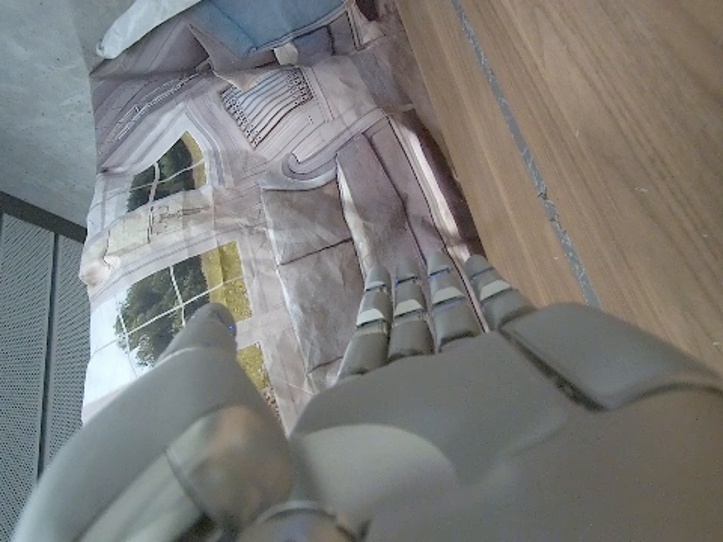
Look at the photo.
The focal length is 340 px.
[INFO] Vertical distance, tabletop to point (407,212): 4.0 inches
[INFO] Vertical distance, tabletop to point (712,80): 0.0 inches
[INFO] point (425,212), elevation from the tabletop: 2.7 inches
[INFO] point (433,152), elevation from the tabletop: 1.1 inches
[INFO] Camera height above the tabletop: 5.7 inches
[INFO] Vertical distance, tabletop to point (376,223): 6.4 inches
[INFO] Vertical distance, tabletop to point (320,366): 12.5 inches
